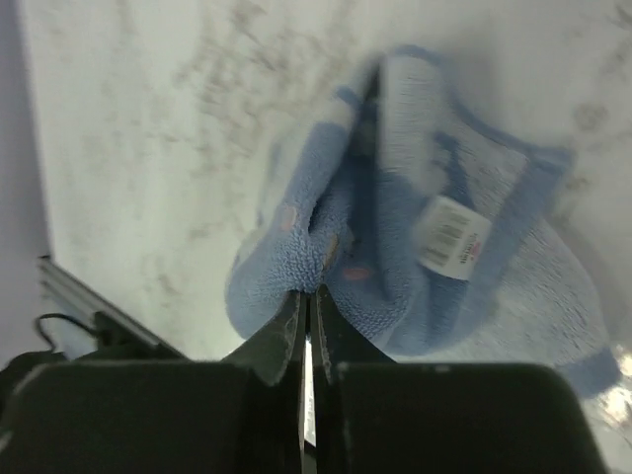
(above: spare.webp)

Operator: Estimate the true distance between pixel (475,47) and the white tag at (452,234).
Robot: 0.096 meters
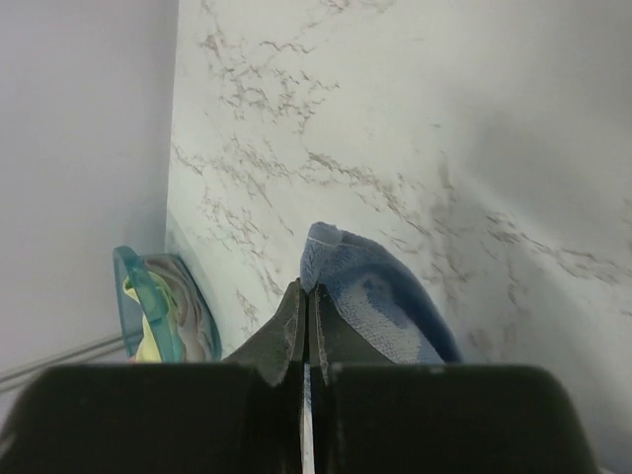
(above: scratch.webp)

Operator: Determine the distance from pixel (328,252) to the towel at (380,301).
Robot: 0.032 meters
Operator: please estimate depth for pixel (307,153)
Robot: 0.279 meters
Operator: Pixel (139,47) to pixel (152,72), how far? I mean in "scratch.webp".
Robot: 0.031 meters
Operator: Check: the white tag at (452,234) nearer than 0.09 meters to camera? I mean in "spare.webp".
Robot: no
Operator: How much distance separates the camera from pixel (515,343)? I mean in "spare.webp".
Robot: 0.201 meters
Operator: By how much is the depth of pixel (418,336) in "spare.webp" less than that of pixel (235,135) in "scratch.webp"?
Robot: 0.165 meters
